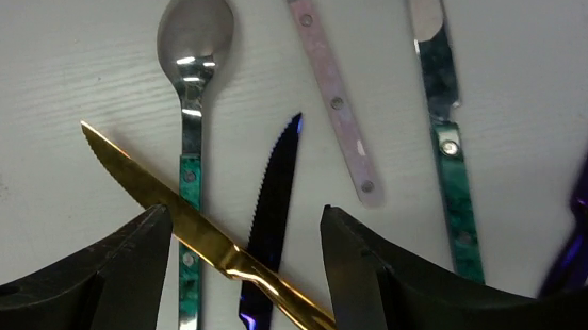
Operator: A person stands opposite the camera, facing it. Is 'reach left from the gold knife at x=194, y=230' the right advice for getting the pinkish handle at x=338, y=104?
Robot: Yes
Operator: Reading the picture as a north-up map, is the gold knife at x=194, y=230 further south than the pinkish handle at x=338, y=104?
Robot: Yes
Operator: If the camera image were mistakenly flipped horizontally, would the pinkish handle at x=338, y=104 appear to the left or right of the gripper?
Robot: Left
